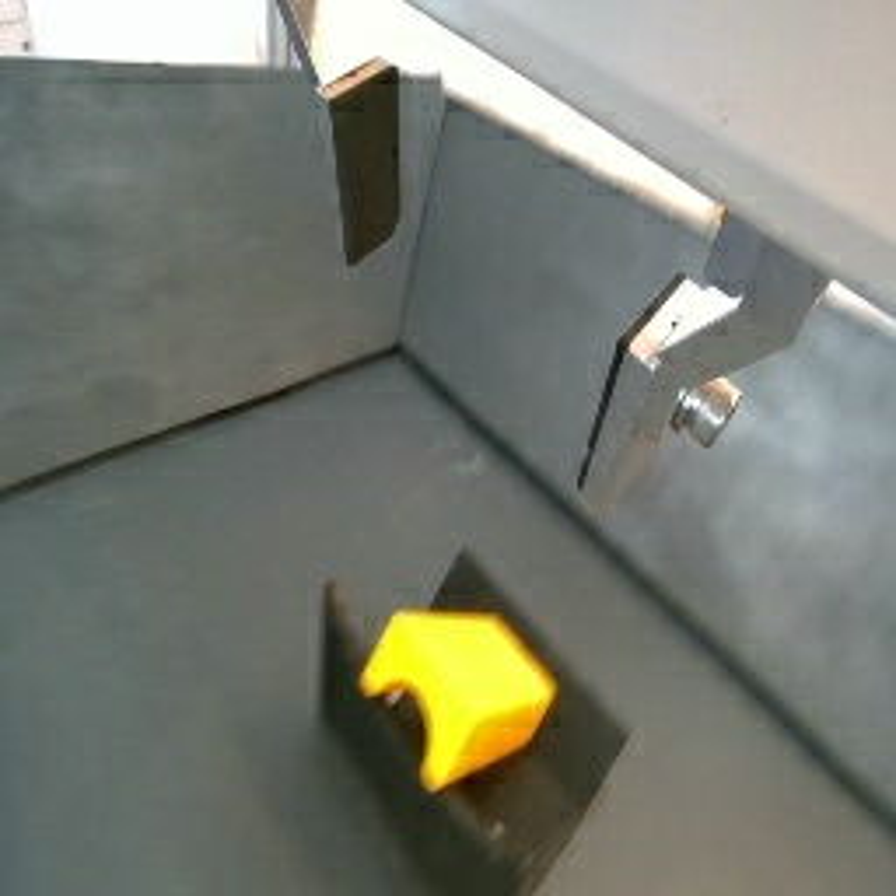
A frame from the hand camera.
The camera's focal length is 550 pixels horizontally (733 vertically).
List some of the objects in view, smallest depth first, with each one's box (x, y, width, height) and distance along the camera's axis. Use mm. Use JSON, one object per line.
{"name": "yellow toy block", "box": [360, 609, 196, 182], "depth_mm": 223}
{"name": "black metal bracket", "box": [322, 553, 304, 343], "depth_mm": 263}

